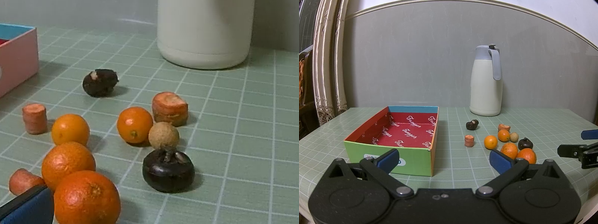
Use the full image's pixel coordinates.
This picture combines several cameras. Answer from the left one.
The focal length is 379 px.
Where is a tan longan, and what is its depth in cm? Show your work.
Pixel: (162, 136)
Edges: (148, 135), (179, 135)
Apparent size = 179 - 148 = 31 px
Real size ≈ 2.5 cm
Depth = focal length × real size / apparent size = 379 × 2.5 / 31 = 30.6 cm
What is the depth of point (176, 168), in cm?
26.7
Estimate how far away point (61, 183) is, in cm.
22.4
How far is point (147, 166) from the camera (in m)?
0.273
